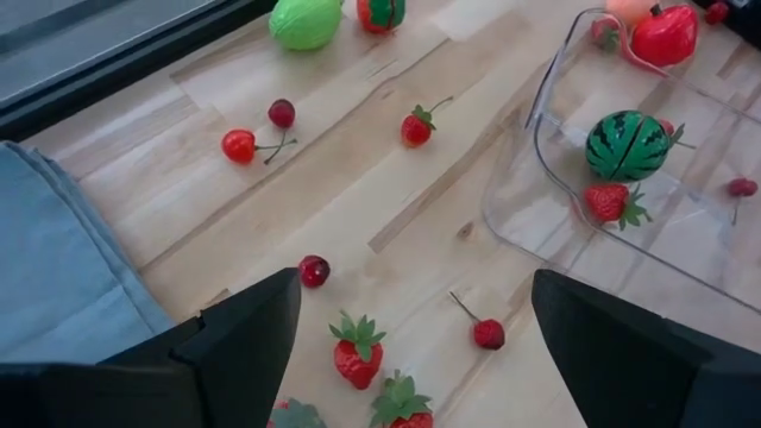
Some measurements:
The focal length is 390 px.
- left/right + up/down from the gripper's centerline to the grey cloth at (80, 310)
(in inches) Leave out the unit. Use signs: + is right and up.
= [-8, -3]
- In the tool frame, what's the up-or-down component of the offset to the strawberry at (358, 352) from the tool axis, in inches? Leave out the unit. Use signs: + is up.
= -4
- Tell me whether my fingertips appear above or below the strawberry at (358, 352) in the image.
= above
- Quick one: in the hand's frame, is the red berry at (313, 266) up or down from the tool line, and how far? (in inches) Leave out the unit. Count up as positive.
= -3
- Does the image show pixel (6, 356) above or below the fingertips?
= below
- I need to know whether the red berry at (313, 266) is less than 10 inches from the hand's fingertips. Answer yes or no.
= yes
